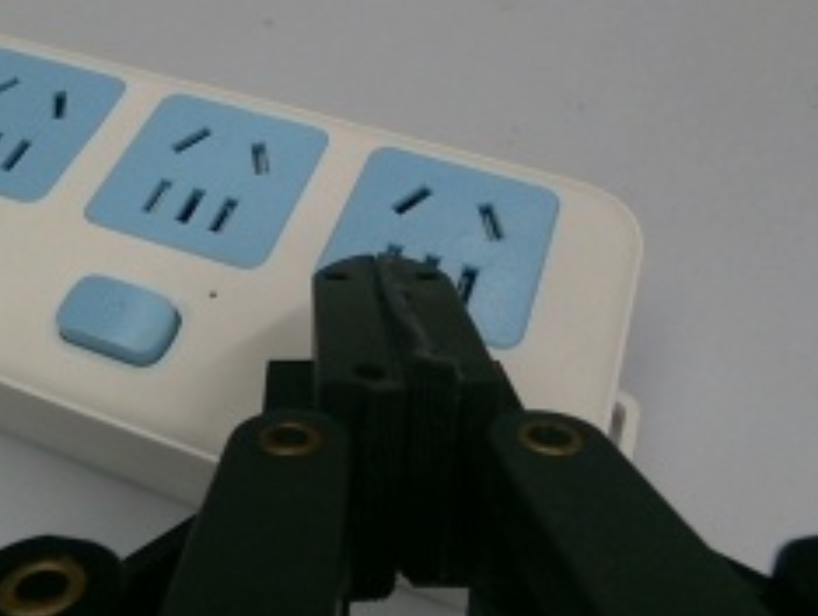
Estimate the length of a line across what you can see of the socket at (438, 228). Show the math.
True size ≈ 3.4 cm
Edge pixels: (356, 189), (539, 277)
Size in the image = √((539 - 356)² + (277 - 189)²) = 203 px
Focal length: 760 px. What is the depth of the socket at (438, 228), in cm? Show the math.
Depth = focal length · true size / size in the image = 760 · 3.4 / 203 = 12.7 cm
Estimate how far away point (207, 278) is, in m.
0.123
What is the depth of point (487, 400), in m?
0.079
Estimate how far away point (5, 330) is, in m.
0.119
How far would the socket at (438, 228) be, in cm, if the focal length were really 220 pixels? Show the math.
Depth = focal length · true size / size in the image = 220 · 3.4 / 203 = 3.7 cm
